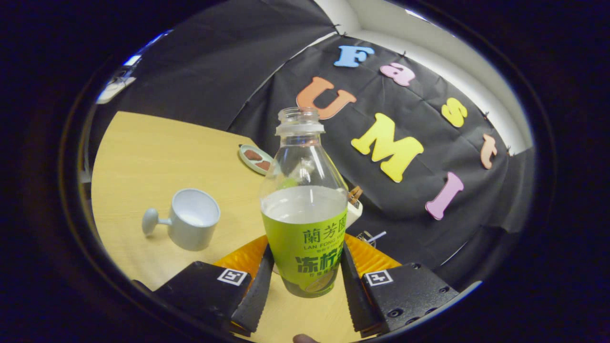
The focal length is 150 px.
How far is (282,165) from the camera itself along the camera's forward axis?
0.324ft

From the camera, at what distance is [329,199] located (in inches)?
3.68

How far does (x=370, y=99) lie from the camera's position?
697mm

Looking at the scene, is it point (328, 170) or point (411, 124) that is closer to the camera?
point (328, 170)

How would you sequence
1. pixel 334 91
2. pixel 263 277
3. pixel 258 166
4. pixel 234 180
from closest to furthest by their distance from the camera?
pixel 263 277
pixel 234 180
pixel 258 166
pixel 334 91

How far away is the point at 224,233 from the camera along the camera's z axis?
261 millimetres

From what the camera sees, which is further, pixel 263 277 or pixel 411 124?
pixel 411 124

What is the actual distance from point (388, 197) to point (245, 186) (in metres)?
0.631

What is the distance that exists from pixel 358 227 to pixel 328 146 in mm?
497

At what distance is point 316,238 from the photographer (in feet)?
0.297

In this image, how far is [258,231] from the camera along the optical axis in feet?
1.127

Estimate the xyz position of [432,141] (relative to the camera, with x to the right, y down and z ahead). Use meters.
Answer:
(0.665, -0.206, 0.602)

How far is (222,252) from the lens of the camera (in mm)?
216

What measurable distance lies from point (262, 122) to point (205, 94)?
1.457ft

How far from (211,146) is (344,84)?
795 millimetres

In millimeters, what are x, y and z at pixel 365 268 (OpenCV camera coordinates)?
(39, 75, 81)

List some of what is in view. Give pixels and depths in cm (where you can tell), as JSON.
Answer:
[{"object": "matt pale wood-grain table", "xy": [152, 157]}, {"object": "bottle", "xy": [305, 209], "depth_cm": 8.9}]

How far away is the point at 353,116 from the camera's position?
28.49 inches
